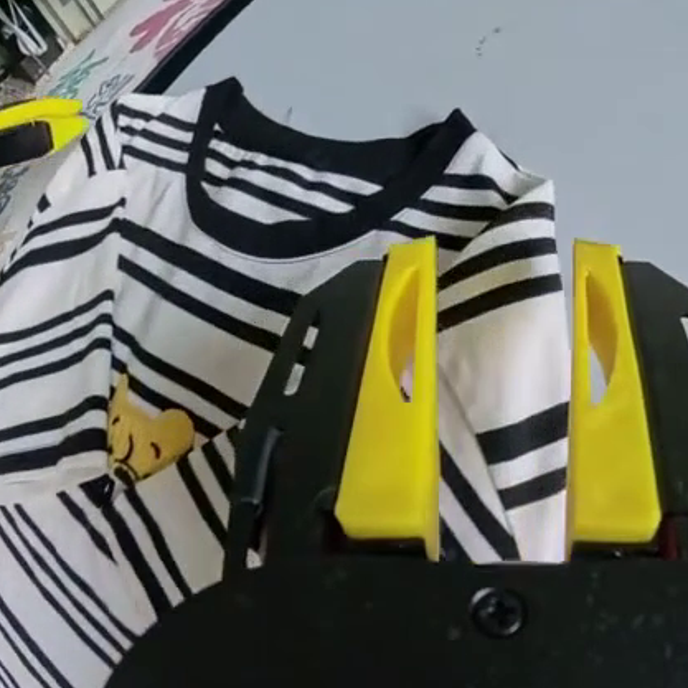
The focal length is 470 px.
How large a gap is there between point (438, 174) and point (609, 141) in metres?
0.10

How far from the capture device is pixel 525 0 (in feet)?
0.85

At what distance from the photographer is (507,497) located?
6.36 inches

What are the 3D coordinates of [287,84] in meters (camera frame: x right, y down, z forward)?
(-0.050, -0.177, 0.304)

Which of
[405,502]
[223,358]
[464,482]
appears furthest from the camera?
[223,358]

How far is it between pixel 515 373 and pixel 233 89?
0.27 m

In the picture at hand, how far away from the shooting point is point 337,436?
0.08 meters

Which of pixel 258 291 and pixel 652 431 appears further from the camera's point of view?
pixel 258 291

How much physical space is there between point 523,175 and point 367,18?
209mm

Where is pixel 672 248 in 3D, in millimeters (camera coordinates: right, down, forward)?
(151, -42, 176)

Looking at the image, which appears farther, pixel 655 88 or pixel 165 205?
pixel 165 205

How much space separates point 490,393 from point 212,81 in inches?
12.75

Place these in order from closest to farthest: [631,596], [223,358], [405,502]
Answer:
[631,596] < [405,502] < [223,358]

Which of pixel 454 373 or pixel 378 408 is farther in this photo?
pixel 454 373

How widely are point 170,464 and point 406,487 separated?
194 mm

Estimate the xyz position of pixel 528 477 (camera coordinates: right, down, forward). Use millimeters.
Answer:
(64, 51, 160)

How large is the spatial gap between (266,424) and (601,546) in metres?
0.06

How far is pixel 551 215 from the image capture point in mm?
177

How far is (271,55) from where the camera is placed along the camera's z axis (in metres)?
0.33

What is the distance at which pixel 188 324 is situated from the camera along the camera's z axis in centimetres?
25.2

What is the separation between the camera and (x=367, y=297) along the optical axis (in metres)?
0.10

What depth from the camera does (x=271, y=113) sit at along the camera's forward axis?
29.8 centimetres

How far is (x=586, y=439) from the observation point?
0.07 metres
